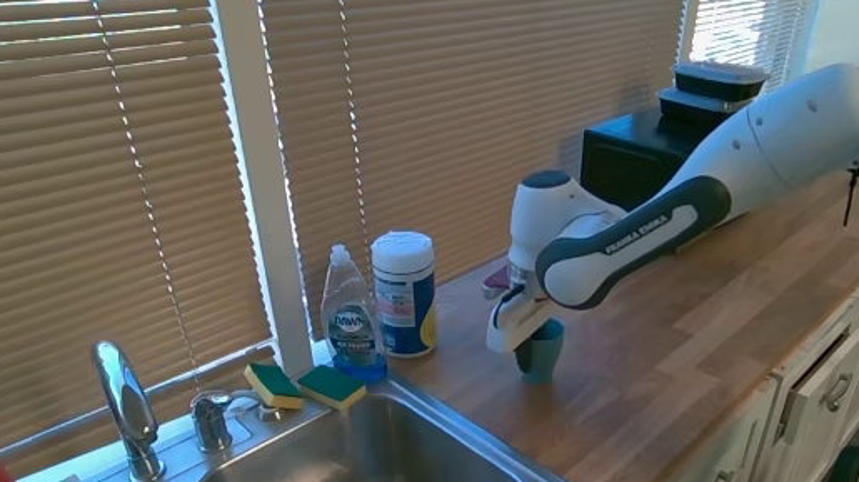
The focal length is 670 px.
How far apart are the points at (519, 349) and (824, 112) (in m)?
0.556
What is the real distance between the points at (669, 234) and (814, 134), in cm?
17.4
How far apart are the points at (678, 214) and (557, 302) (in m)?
0.188
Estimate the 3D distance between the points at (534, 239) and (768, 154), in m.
0.320
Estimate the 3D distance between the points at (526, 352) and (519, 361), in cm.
3.3
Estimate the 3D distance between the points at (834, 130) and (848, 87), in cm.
4.2
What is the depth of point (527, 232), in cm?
93.1
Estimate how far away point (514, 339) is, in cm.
100.2
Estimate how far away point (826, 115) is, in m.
0.671
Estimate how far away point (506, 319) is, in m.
0.968
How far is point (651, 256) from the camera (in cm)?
78.8
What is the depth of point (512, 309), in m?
0.972
